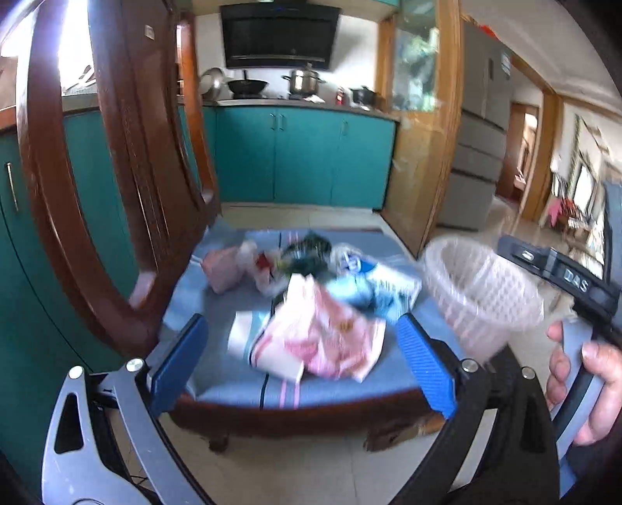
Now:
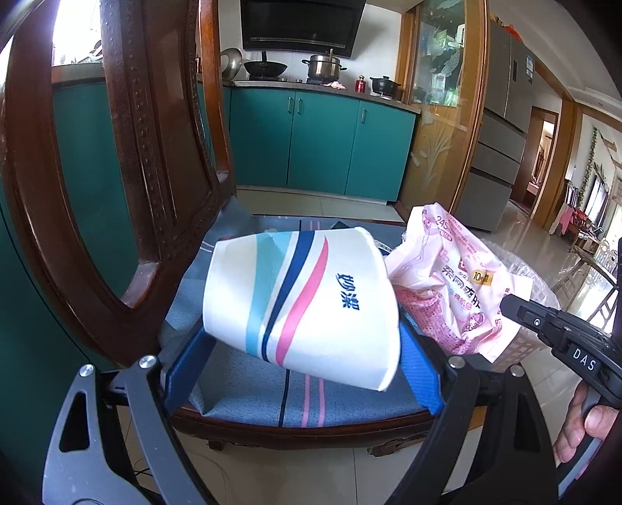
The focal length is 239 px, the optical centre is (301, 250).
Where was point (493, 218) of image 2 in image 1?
[478, 216]
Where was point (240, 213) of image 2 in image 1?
[225, 230]
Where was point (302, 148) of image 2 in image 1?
[286, 163]
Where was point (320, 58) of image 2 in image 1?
[298, 73]
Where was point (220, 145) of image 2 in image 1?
[204, 168]
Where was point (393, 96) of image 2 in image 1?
[372, 105]
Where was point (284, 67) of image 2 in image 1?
[265, 84]
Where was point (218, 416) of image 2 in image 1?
[208, 399]
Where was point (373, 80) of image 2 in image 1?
[353, 91]
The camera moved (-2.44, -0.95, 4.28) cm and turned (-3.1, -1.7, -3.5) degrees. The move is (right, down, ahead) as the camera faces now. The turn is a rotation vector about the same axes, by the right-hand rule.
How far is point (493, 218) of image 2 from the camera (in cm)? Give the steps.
Same point in image 1: (478, 216)
Lens distortion: too large to triangulate
Depth by eye ≈ 157.8 cm
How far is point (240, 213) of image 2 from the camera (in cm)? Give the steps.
Same point in image 1: (225, 230)
Lens distortion: small
Without the rotation = (225, 230) rotated by (3.1, 1.7, 3.5) degrees = (234, 213)
Shift in x = 234 - 240 = -6 px, too small to triangulate
Depth by eye ≈ 44.9 cm
